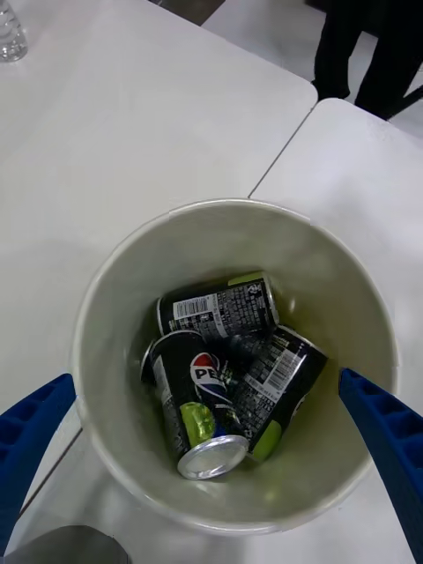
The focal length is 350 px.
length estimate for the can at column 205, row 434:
4.4 inches
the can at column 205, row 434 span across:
1.9 inches
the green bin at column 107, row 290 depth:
9.3 inches
